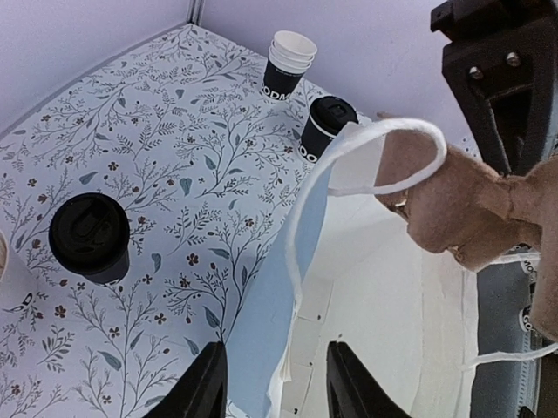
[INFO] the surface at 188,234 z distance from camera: 41 cm
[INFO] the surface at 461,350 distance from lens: 16 cm
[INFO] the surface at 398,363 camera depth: 22 cm
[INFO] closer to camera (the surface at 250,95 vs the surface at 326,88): The surface at 250,95
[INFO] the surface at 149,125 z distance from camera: 48 cm
